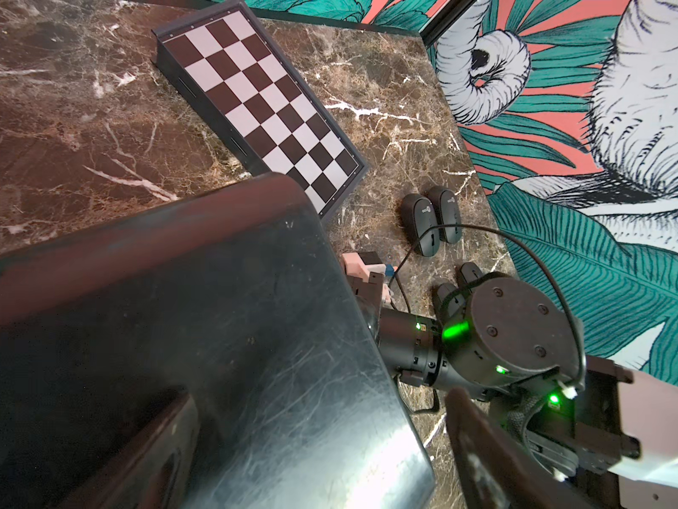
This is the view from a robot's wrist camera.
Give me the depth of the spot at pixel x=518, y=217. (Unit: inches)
The spot at pixel x=518, y=217 sits about 26.3 in away.
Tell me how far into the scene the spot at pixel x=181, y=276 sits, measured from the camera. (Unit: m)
Looks like 0.100 m.
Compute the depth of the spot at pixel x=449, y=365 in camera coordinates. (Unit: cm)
Its depth is about 22.1 cm.
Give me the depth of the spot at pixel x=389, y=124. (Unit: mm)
Somewhere near 490 mm.
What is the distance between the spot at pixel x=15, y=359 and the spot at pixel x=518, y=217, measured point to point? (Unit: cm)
Just about 78.0 cm.
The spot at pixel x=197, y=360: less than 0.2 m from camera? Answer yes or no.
yes
